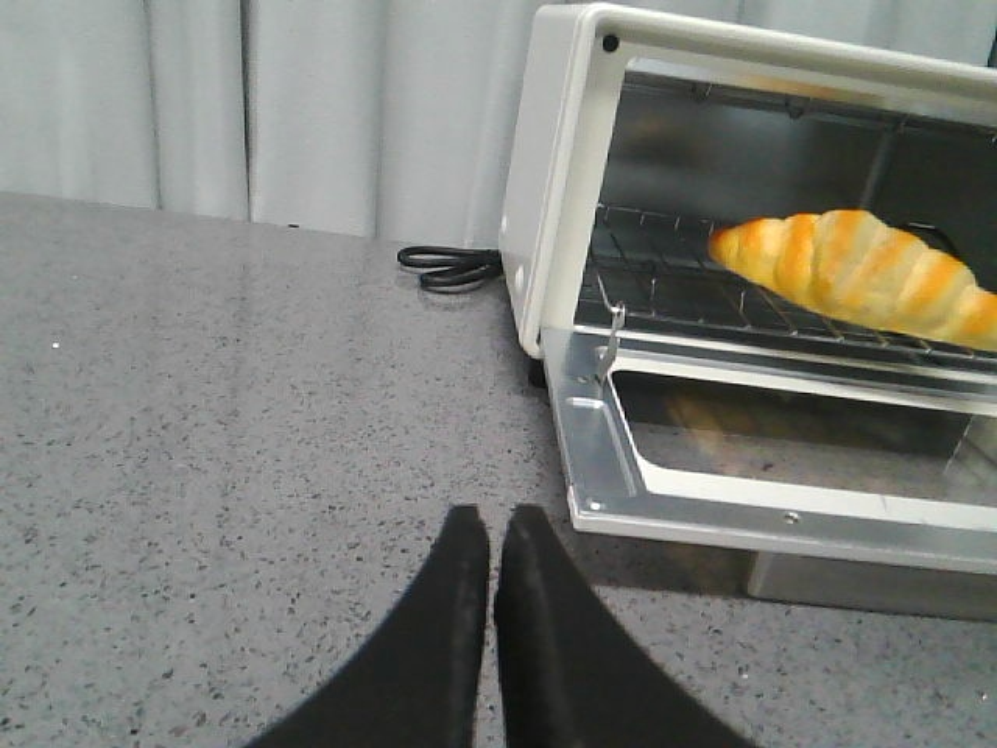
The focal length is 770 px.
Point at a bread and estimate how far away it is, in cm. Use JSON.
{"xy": [838, 264], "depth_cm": 37.2}
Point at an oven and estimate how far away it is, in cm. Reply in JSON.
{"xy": [728, 416], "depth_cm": 43.2}
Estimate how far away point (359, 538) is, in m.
0.294
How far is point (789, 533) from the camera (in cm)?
27.6
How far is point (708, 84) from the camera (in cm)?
38.9
